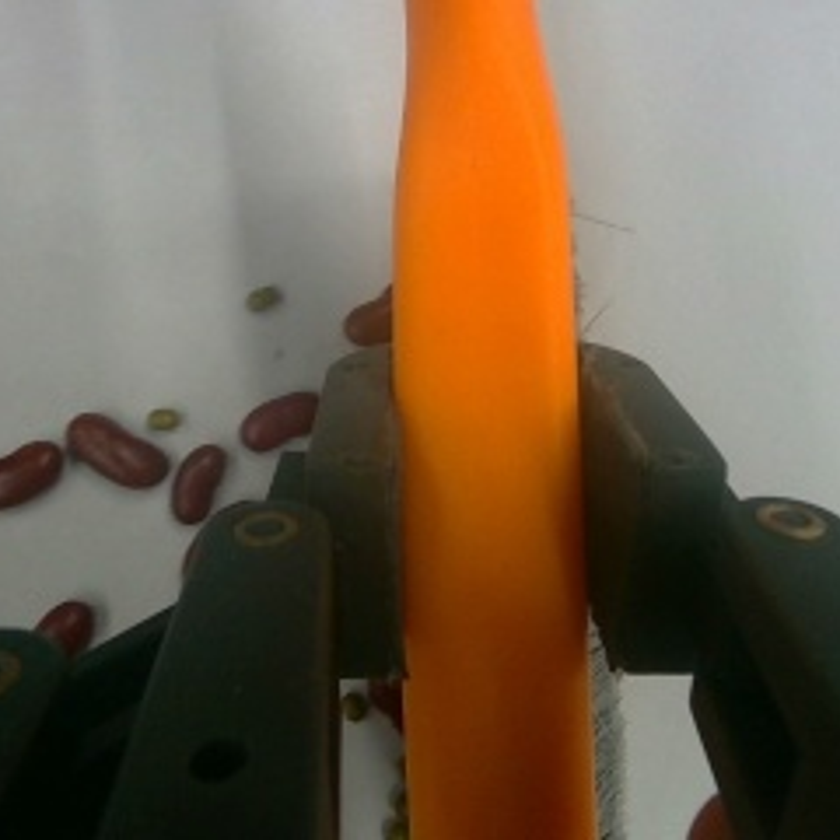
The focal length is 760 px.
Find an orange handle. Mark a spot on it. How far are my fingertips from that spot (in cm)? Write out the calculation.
Where the fingertips would meet: pixel (486, 464), depth ≈ 11.2 cm
Orange handle: pixel (484, 309), depth ≈ 7.7 cm
Ahead = object depth − fingertip depth = 7.7 − 11.2 = -3.5 cm
Right of the fingertips ≈ -0.3 cm
Down from the fingertips ≈ -1.8 cm
Total distance = √(ahead² + right² + down²) = √((-3.5)² + (-0.3)² + (-1.8)²) = 3.9 cm
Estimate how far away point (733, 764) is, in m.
0.07
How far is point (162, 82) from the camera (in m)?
0.14
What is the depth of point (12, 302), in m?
0.12
